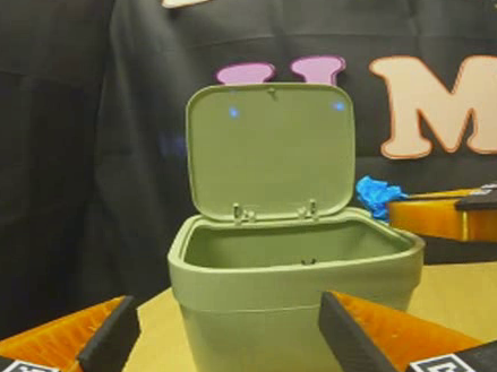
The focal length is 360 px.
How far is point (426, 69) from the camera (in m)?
0.697
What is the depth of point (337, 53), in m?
0.775
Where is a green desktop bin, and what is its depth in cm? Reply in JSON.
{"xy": [276, 244], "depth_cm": 43.7}
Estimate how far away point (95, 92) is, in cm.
94.2
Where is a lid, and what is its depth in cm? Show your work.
Position in the image: (271, 129)
Endpoints: (187, 155), (354, 148)
Size in pixels = sqrt((354 - 187)^2 + (155 - 148)^2) = 167 px
Physical size: about 19.8 cm
Depth = focal length * physical size / size in pixels = 360 * 19.8 / 167 = 42.7 cm
